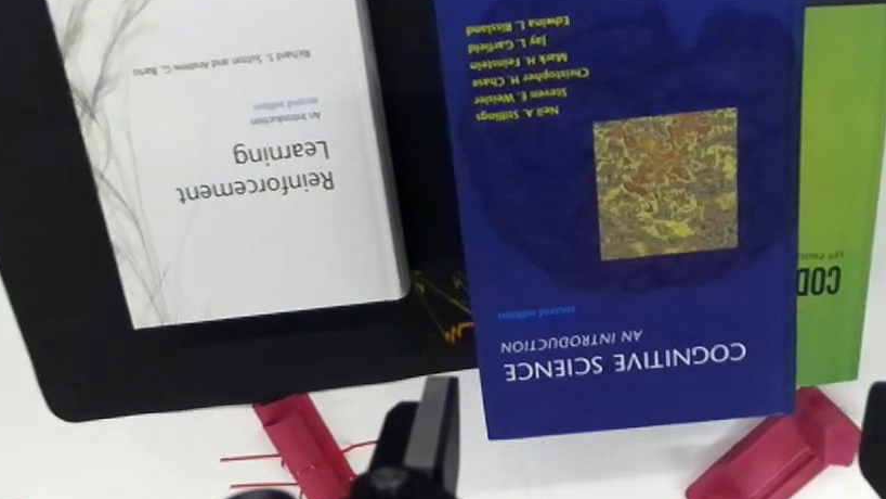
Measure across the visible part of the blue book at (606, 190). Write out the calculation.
Real span ≈ 18.2 cm
Opposite edges: (460, 206), (797, 170)
Apparent span = sqrt((797 - 460)^2 + (206 - 170)^2) = 339 px
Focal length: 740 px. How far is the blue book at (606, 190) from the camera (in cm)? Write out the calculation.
Depth = focal length * real span / apparent span = 740 * 18.2 / 339 = 39.7 cm
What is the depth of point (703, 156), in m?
0.394
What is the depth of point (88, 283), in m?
0.540
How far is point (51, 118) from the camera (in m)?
0.503
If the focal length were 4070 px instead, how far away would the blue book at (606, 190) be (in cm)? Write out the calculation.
Depth = focal length * real span / apparent span = 4070 * 18.2 / 339 = 218.5 cm
